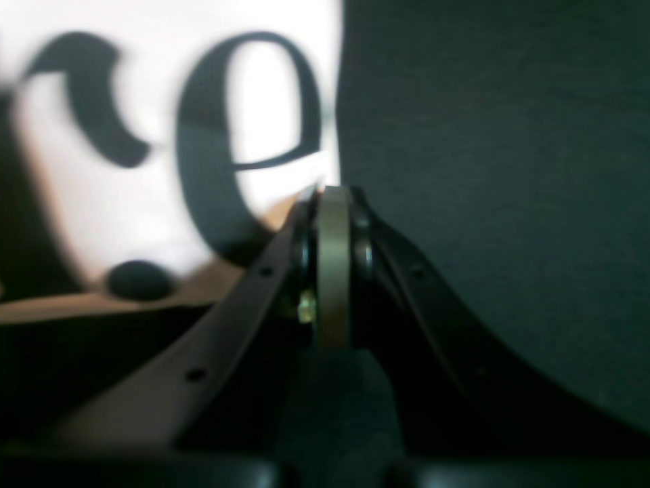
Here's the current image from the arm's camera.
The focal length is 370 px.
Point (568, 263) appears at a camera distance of 0.158 m.
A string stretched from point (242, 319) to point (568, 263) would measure 0.151 m.
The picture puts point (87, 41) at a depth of 0.106 m.
